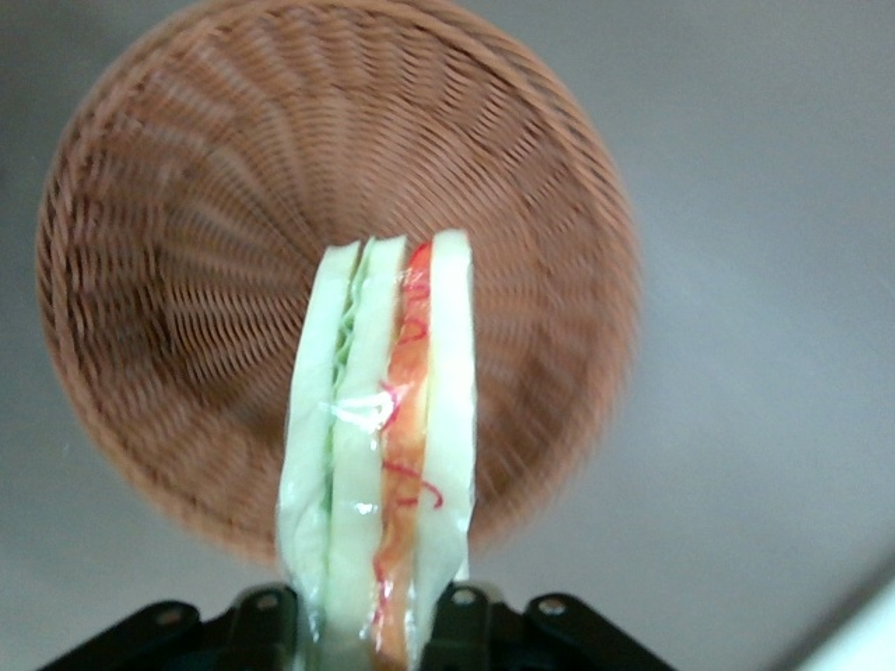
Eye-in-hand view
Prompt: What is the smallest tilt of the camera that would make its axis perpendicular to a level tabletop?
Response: 11°.

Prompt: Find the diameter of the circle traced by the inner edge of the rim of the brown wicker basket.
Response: 27.2 centimetres.

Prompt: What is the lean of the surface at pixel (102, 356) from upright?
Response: 36°.

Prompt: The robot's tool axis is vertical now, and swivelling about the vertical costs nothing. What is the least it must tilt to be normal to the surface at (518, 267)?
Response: 2°.

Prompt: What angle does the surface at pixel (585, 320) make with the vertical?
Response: 31°.

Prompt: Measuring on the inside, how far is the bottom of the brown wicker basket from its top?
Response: 4.4 centimetres.

